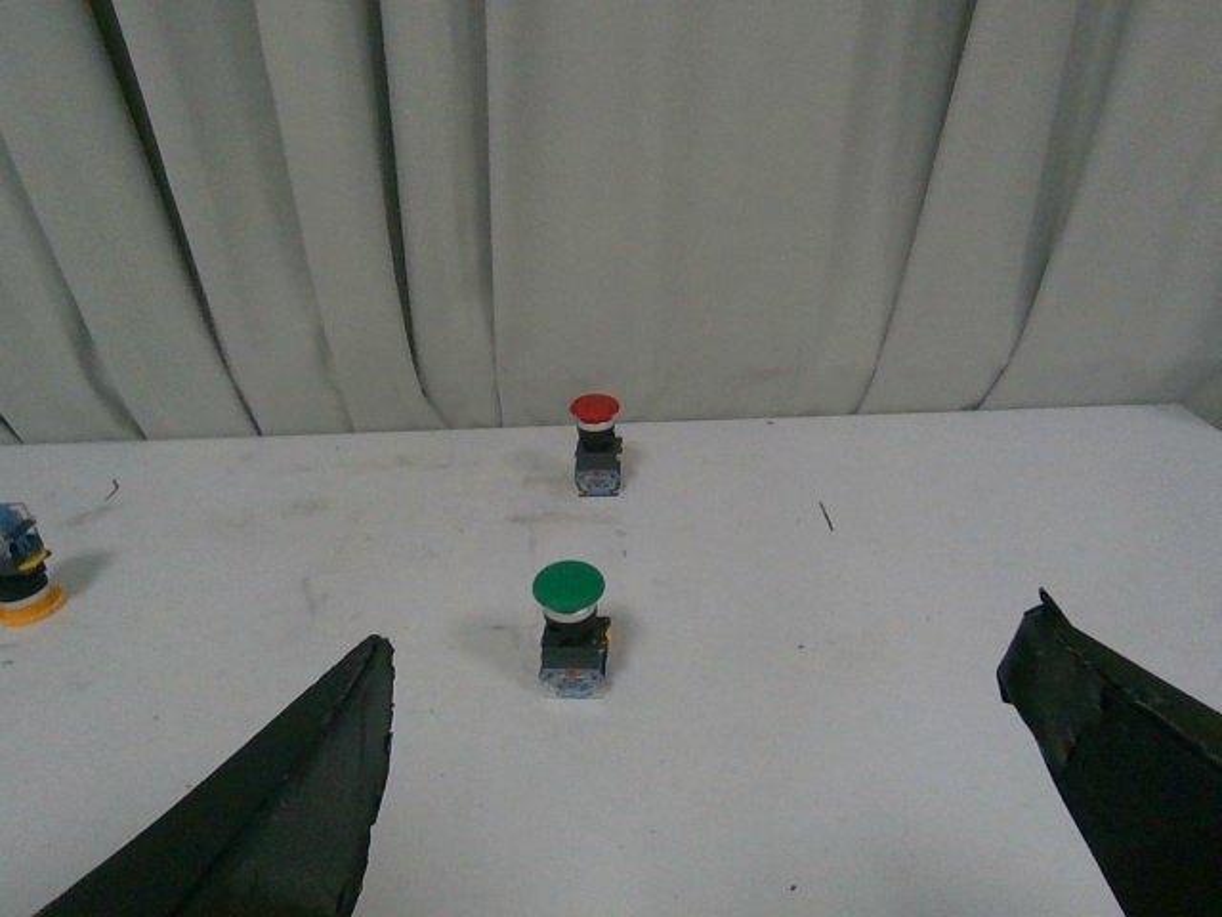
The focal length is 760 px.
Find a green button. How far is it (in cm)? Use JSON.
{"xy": [569, 587], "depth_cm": 40.0}
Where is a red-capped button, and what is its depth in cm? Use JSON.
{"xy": [592, 409], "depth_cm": 57.9}
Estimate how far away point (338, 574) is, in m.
0.534
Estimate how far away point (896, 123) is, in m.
0.569
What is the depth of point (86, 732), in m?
0.421
